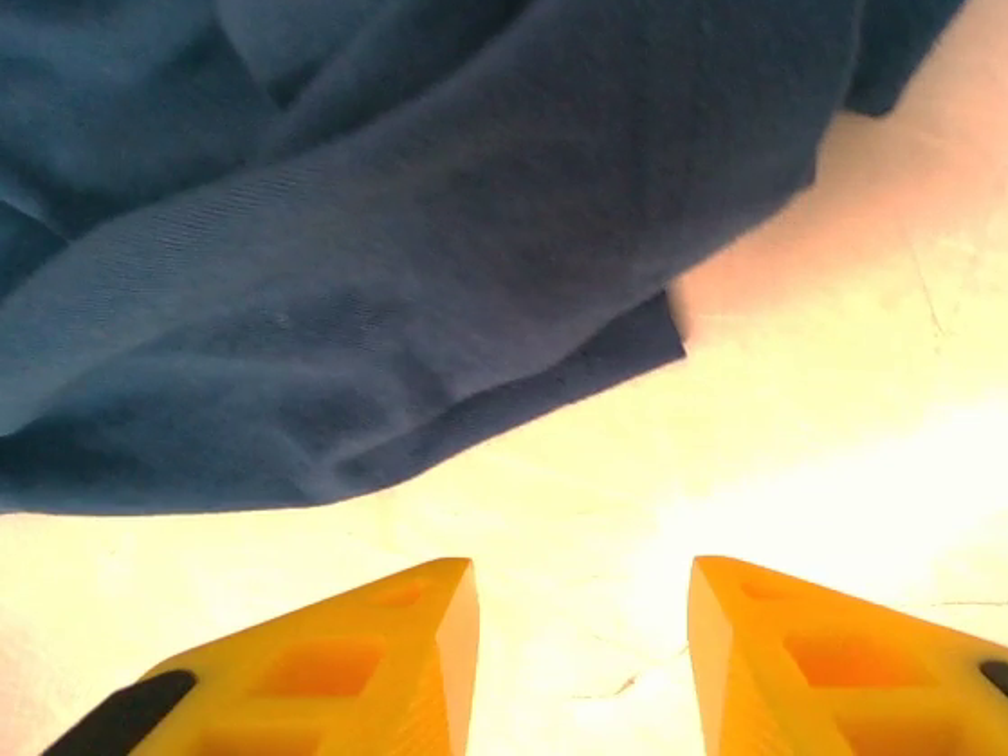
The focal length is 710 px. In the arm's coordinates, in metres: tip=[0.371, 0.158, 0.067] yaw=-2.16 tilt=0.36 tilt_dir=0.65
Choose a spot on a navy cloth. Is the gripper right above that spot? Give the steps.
Navy cloth: at (366, 165)
Going straight down, the gripper lands at: (672, 409)
Error right in the picture ≈ -0.050 m
Error up in the picture ≈ 0.050 m
Picture right, in the arm's axes = (cos(yaw), sin(yaw)) = (cos(-2.16), sin(-2.16)) = (-0.556, -0.831)
Picture up, in the arm's axes = (-sin(yaw), cos(yaw)) = (0.831, -0.556)
Move = error right × picture right + error up × picture up = -0.050 × (-0.556, -0.831) + 0.050 × (0.831, -0.556) = (0.069, 0.014) m
Target = tip + move = (0.371, 0.158) + (0.069, 0.014) = (0.440, 0.172) m
Length of the move = √(0.069² + 0.014²) = 0.070 m
Lined up (within 0.02 m)? 0.070 ≥ 0.02, so no
